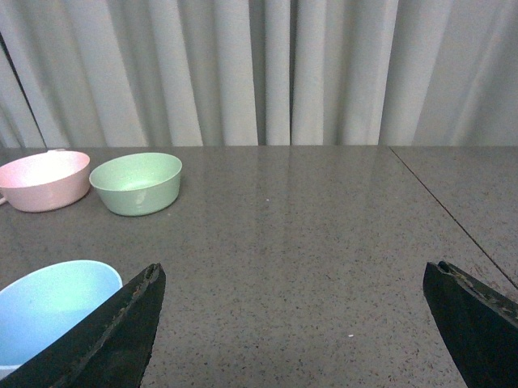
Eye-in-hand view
Estimate how far the blue cup sits to the left or right of the gripper tips. Tell me briefly. Maybe 150 mm to the left.
Tell me how much farther the gripper must advance to line up with the blue cup. Tell me briefly. 77 mm or so.
The blue cup: does the gripper go up or down in its camera picture to point straight at it? Tell me briefly. In the picture, down.
